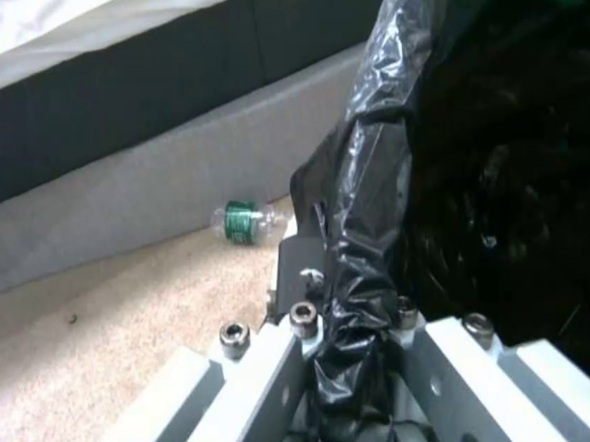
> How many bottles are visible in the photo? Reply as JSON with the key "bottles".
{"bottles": 1}
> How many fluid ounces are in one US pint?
16 fluid ounces
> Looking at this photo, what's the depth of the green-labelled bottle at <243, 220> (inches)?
Approx. 24.3 in.
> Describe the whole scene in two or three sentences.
A gripper with white and grey fingers is holding a shiny black plastic bag above a beige, speckled floor. A clear plastic bottle with a green label lies on the floor beside a grey surface. Above the grey surface there is a dark band, with something white at the top left.
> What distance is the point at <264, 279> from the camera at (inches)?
Approx. 23.2 in.
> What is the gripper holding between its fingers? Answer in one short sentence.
A shiny black plastic bag is between the gripper's fingers.
